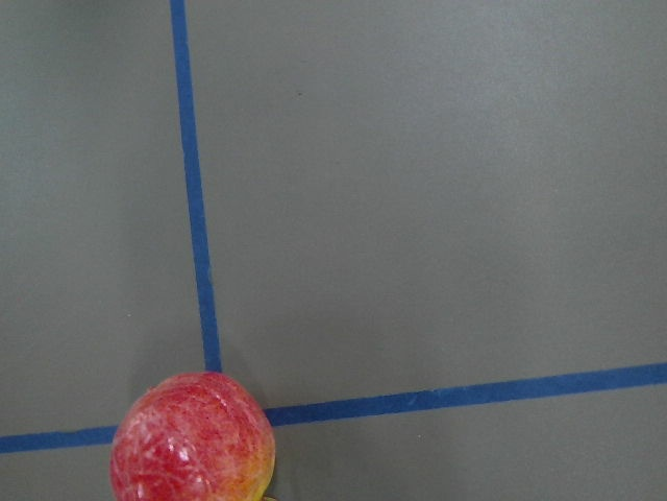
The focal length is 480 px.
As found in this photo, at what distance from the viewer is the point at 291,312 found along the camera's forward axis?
278 millimetres

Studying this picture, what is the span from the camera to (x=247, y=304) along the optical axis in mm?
283

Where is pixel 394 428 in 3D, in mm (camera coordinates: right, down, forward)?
(33, 97, 258)

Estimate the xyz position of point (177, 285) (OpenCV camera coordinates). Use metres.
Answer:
(-0.095, 0.022, 0.293)

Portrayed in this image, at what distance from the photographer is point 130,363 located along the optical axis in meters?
0.292

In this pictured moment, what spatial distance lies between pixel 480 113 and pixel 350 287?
0.406ft

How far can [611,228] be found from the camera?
0.829 feet

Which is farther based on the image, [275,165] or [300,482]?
[275,165]

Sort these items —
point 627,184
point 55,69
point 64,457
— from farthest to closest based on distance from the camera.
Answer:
point 55,69, point 64,457, point 627,184

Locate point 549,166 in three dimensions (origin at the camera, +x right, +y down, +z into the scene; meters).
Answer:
(0.118, -0.045, 0.263)

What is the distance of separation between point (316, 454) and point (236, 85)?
8.91 inches

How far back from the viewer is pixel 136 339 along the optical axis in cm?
29.3

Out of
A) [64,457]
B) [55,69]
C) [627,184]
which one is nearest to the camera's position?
[627,184]

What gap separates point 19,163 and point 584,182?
0.357m

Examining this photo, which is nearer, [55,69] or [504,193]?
[504,193]

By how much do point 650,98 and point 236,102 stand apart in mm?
237

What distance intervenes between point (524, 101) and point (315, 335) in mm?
177

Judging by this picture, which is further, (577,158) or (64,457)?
(64,457)

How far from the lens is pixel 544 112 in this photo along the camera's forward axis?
26.7cm

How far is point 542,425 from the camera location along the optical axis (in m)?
0.246

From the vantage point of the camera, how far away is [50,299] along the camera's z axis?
0.308 m

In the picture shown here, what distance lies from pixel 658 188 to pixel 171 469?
0.274 m

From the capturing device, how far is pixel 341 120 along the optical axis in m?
0.288
